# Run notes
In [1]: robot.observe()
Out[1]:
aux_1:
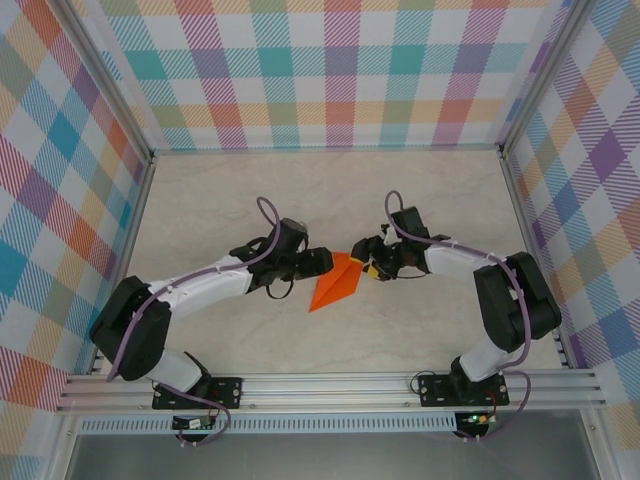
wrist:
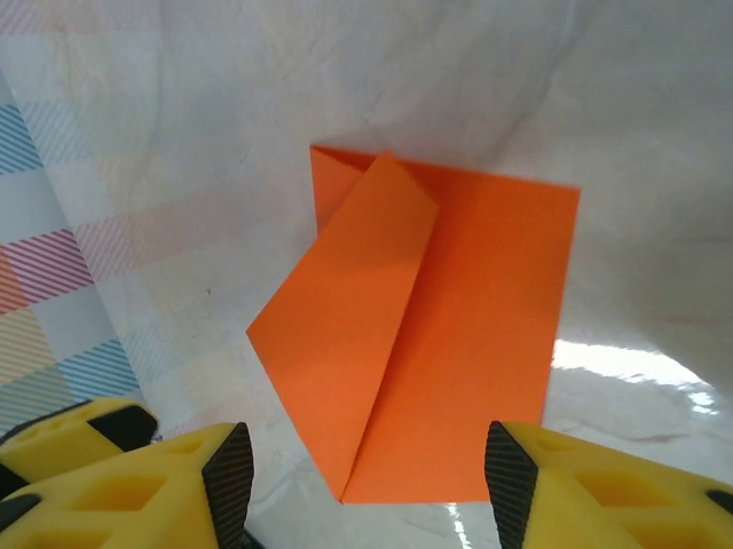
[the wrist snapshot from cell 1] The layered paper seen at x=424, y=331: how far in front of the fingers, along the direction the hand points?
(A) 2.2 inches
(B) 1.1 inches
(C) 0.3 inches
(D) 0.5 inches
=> (A) 2.2 inches
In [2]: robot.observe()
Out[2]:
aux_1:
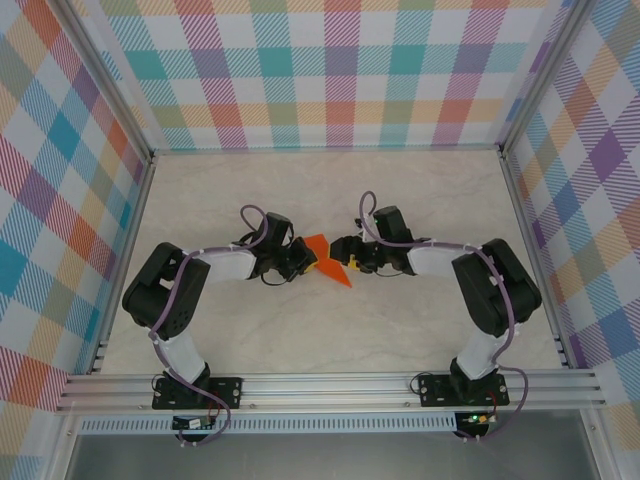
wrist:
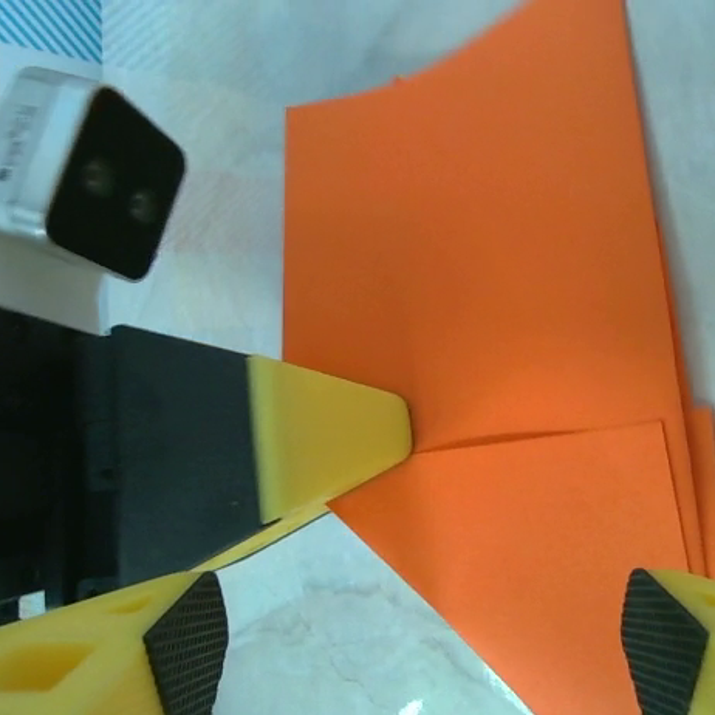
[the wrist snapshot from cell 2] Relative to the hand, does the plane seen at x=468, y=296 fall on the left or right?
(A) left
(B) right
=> (B) right
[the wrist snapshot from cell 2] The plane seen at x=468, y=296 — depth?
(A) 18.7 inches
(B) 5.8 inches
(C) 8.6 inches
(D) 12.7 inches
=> (B) 5.8 inches
